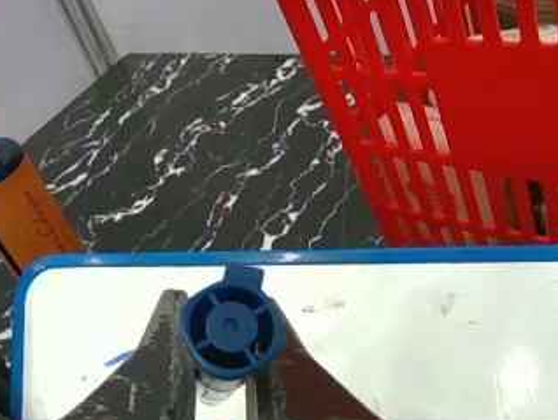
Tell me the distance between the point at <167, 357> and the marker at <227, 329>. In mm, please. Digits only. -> 10
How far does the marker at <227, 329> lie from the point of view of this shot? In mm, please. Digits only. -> 95
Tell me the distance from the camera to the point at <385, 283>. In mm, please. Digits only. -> 253
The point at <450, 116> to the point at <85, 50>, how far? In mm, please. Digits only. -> 660
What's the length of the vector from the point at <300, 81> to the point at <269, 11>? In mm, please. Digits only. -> 93
